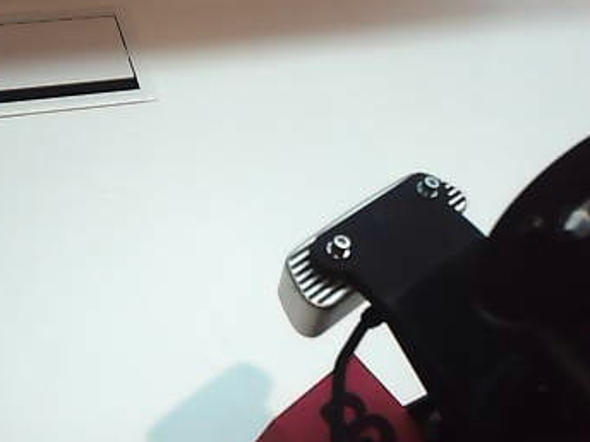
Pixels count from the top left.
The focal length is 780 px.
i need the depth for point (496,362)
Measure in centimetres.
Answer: About 25.6 cm from the camera.
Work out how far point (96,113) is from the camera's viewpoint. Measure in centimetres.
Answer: Looks like 59.6 cm.
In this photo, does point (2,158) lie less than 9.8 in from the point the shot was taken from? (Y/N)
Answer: N.
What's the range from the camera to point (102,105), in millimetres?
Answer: Close to 603 mm.
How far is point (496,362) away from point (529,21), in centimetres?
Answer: Best guess: 59.3 cm.
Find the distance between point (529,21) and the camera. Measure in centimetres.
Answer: Maybe 77.8 cm.
